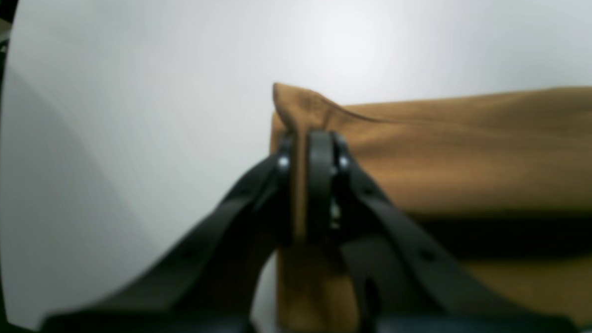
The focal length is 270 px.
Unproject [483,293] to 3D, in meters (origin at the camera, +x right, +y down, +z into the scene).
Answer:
(0.037, 0.025, 0.051)

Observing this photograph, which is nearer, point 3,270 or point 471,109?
point 471,109

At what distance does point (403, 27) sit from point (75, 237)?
261 millimetres

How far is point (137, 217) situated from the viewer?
18.7 centimetres

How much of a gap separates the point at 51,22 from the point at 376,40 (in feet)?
0.82

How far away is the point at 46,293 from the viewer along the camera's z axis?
198 millimetres

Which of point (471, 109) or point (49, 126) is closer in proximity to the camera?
point (471, 109)

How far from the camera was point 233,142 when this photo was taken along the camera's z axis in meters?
0.17

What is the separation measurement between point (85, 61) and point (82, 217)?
0.377ft

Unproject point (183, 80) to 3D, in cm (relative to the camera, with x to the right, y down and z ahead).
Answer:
(-7.6, -5.8, 18.7)

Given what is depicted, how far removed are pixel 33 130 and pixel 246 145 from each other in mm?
174

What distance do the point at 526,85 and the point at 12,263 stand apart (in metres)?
0.37

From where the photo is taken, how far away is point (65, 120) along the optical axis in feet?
0.68

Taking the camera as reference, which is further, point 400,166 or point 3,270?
point 3,270

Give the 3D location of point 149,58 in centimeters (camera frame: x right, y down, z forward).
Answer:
(-10.2, -7.6, 19.5)

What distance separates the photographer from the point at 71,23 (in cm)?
21.3

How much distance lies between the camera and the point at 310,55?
0.554 feet

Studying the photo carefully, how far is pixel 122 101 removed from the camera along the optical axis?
0.646 feet

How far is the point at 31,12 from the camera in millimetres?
224

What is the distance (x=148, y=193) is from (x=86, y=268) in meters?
0.07

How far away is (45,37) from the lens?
0.22 metres
